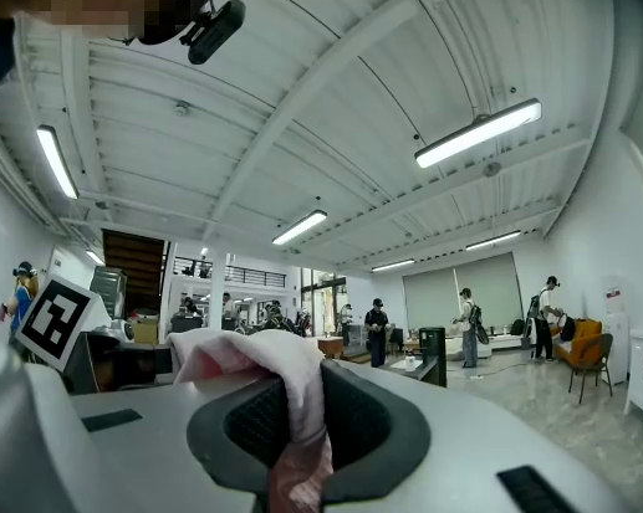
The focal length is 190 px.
- proximity winner the surface at (337, 178) vs the surface at (425, 370): surface at (425, 370)
- proximity winner the surface at (208, 117) vs the surface at (230, 137): surface at (208, 117)
- proximity winner the surface at (403, 311) vs the surface at (291, 137): surface at (291, 137)
- the surface at (337, 178) → the surface at (208, 117) length (m): 1.52
- depth to the surface at (271, 195) (m): 2.50
